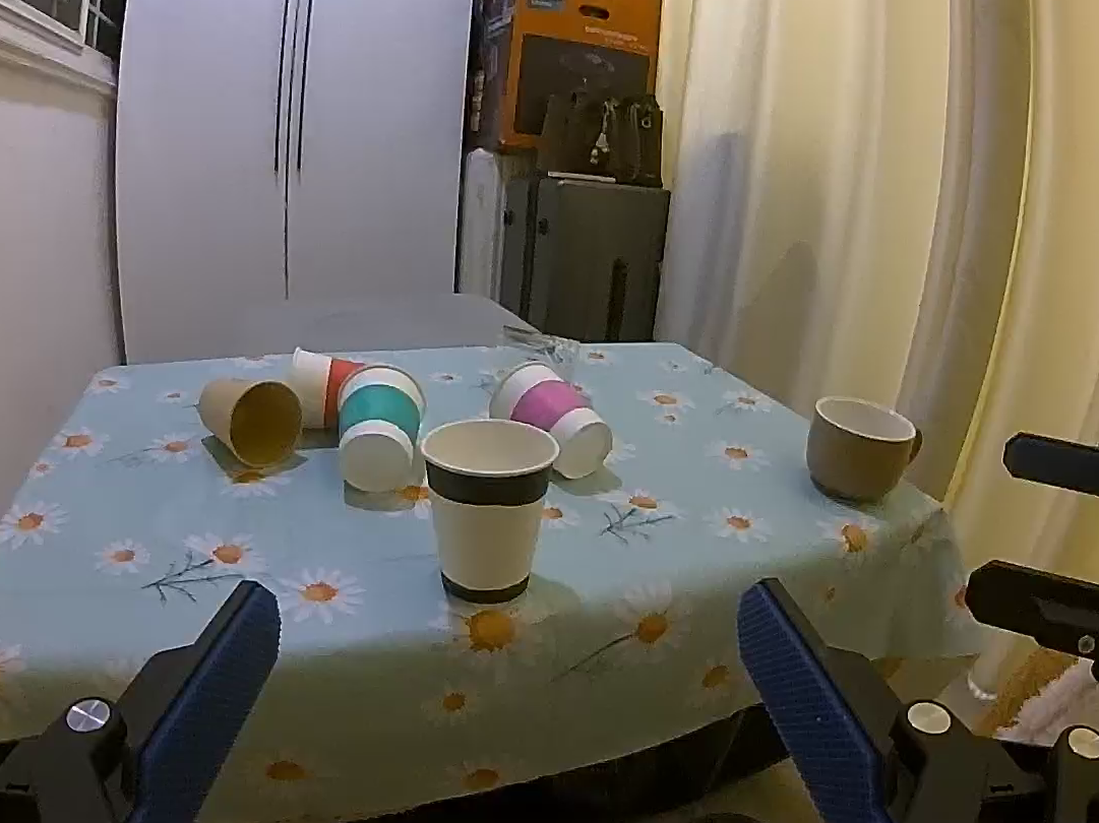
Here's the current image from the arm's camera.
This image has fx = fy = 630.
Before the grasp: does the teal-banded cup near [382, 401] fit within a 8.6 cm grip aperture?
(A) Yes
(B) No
(A)
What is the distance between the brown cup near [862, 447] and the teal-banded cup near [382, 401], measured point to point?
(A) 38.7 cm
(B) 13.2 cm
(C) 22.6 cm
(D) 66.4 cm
(A)
